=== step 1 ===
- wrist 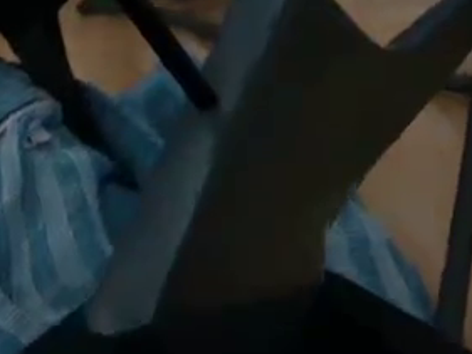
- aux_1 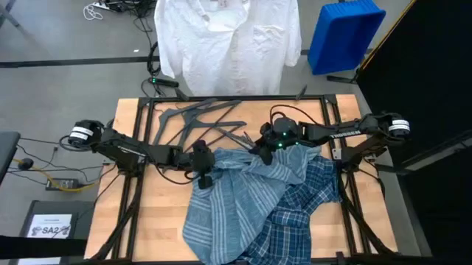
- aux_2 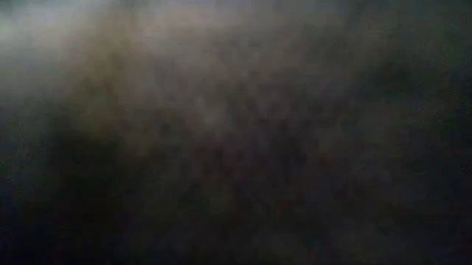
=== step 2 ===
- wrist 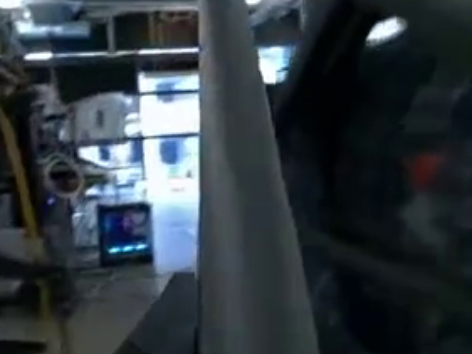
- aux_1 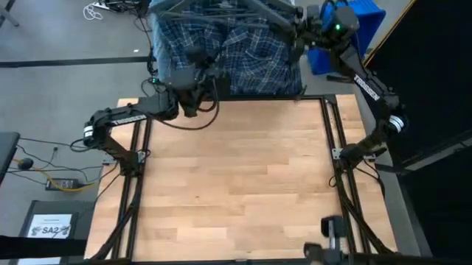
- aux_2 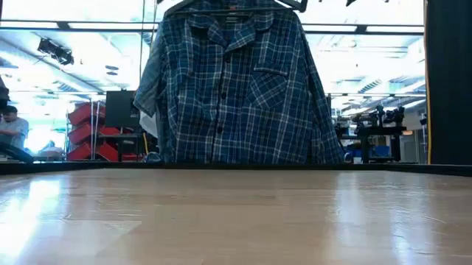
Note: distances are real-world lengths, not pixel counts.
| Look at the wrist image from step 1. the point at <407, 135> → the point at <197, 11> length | 18.3 cm |
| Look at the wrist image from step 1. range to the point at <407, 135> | 28.3 cm |
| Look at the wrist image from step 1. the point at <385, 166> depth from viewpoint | 27.7 cm |
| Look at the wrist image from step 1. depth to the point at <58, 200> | 19.6 cm |
